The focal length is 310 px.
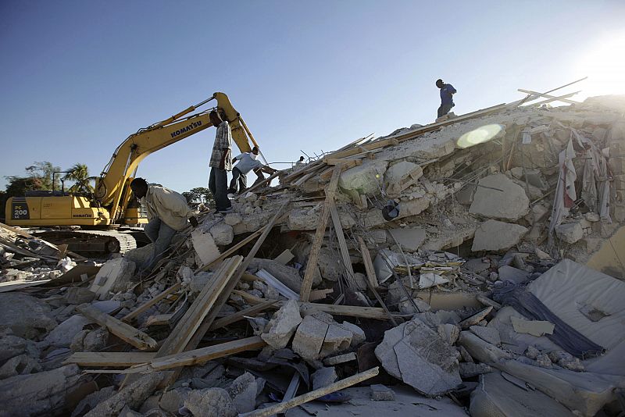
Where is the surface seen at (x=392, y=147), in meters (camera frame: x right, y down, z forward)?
(1.68, -1.27, 6.41)

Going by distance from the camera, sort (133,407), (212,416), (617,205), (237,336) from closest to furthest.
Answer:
(212,416) < (133,407) < (237,336) < (617,205)

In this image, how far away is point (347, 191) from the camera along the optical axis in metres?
5.18

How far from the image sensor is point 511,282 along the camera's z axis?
430cm

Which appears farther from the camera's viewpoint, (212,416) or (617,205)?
(617,205)

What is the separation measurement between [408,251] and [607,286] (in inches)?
91.7

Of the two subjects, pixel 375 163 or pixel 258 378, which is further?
pixel 375 163

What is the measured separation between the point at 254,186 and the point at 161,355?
4750 millimetres

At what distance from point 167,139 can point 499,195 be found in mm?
8807

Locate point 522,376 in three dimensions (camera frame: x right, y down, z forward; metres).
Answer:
(1.87, 1.49, 2.72)

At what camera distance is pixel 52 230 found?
895 centimetres

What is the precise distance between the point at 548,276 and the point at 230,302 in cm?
405

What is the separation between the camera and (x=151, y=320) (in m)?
3.40

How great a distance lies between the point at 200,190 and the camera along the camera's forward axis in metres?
30.0

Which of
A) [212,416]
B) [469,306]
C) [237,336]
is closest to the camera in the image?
[212,416]

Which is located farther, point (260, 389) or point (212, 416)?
point (260, 389)

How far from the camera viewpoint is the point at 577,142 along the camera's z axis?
5195mm

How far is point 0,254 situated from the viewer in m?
7.60

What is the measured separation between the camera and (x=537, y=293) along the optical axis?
375cm

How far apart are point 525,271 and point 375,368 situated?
3.20m

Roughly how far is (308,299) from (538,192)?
4423 millimetres

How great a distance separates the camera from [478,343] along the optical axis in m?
3.13

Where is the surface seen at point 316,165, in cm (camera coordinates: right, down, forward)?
(7, -83, 595)
